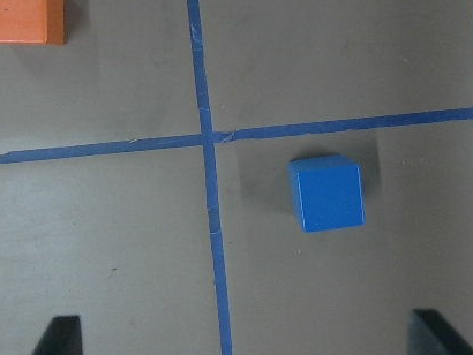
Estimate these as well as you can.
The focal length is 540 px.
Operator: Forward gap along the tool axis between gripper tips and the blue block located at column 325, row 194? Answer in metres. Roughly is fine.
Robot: ~0.26 m
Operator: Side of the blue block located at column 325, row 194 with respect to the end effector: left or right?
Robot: Right
